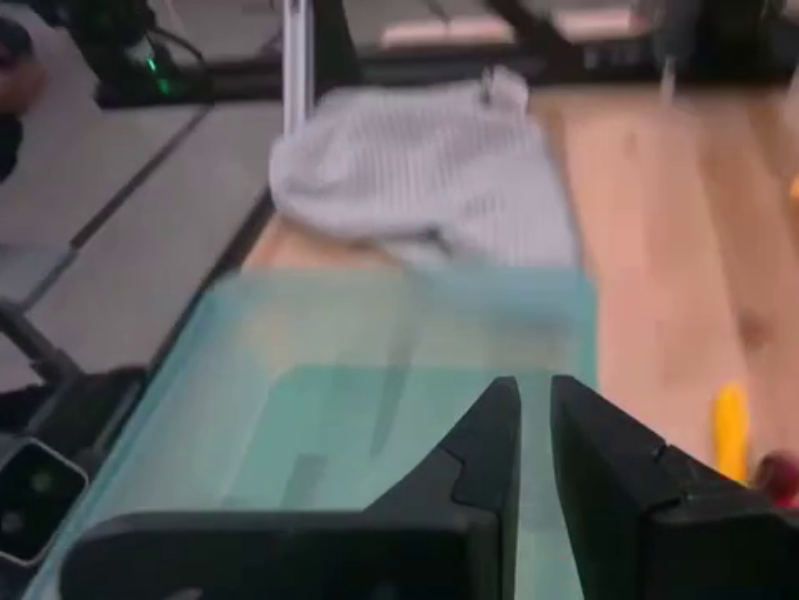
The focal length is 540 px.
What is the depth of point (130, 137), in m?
1.697
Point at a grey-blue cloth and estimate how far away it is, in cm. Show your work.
Pixel: (416, 172)
Opposite edges: (270, 166), (555, 169)
Size in the image = √((555 - 270)² + (169 - 166)²) = 285 px
Physical size ≈ 21.2 cm
Distance from the camera = focal length × physical size / size in the image = 540 × 21.2 / 285 = 40.2 cm
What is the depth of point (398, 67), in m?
0.535
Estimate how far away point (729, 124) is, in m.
0.431
